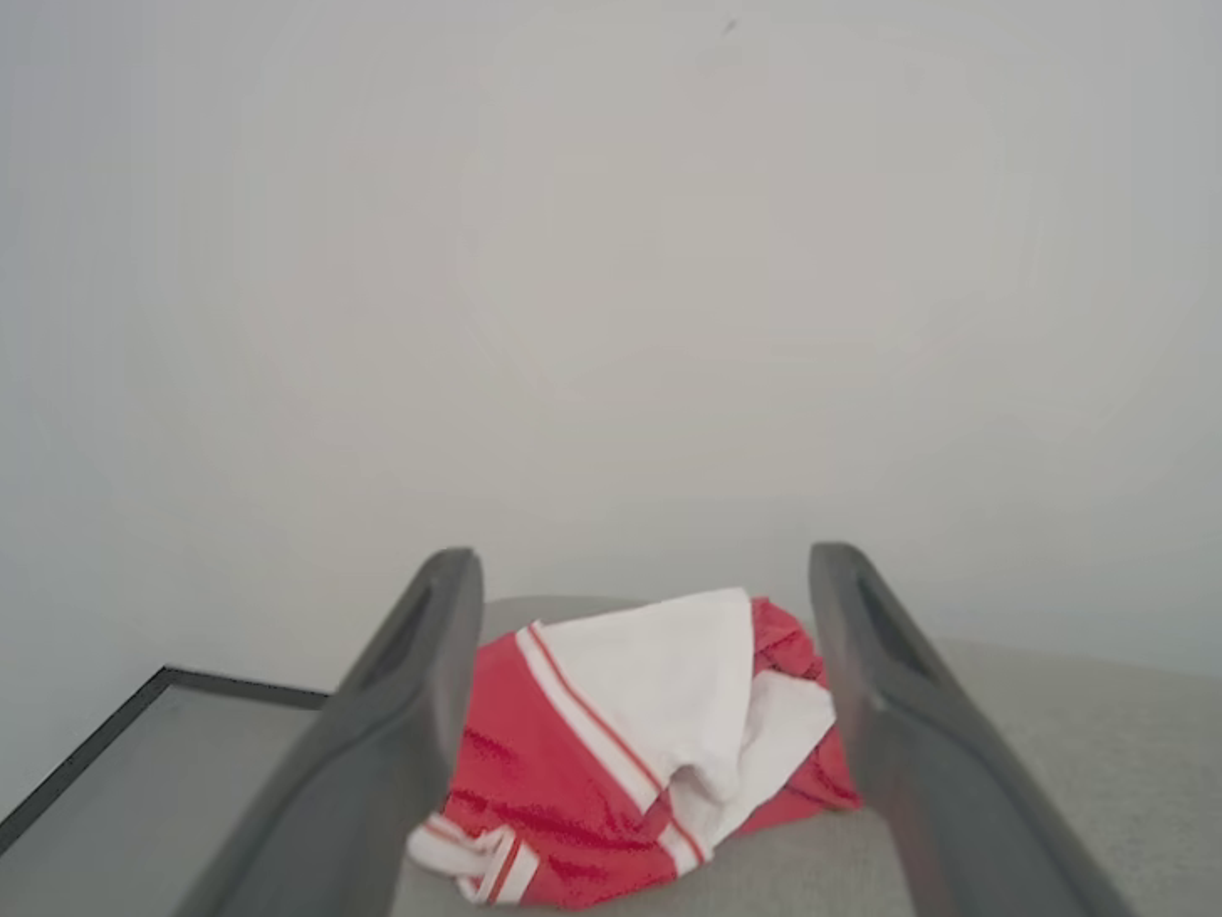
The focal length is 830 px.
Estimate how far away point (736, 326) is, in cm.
60.5
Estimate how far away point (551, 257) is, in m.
0.602
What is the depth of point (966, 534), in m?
0.649
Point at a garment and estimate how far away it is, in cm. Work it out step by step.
Location: (595, 758)
Edges: (577, 618), (651, 887)
Size in the image = √((651 - 577)² + (887 - 618)²) = 279 px
Physical size ≈ 12.6 cm
Distance from the camera = focal length × physical size / size in the image = 830 × 12.6 / 279 = 37.5 cm
